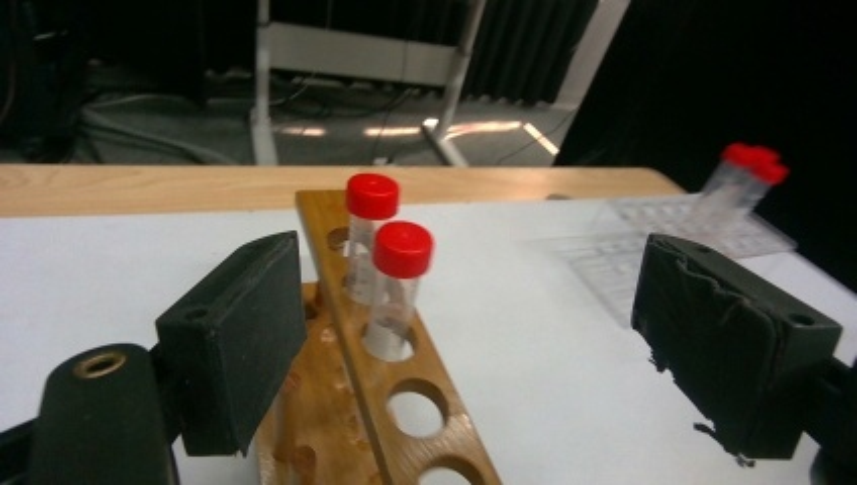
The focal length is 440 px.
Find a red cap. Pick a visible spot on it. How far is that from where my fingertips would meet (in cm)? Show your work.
Where the fingertips would meet: at (465, 272), depth ≈ 11.4 cm
Red cap: at (403, 237), depth ≈ 15.1 cm
Ahead = object depth - fingertip depth = 15.1 - 11.4 = 3.7 cm
Right of the fingertips ≈ -1.8 cm
Down from the fingertips ≈ -0.9 cm
Straight-line distance = √(ahead² + right² + down²) = √(3.7² + (-1.8)² + (-0.9)²) = 4.2 cm
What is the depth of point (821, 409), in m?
0.066
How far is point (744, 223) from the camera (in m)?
0.390
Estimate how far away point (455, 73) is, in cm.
174.1
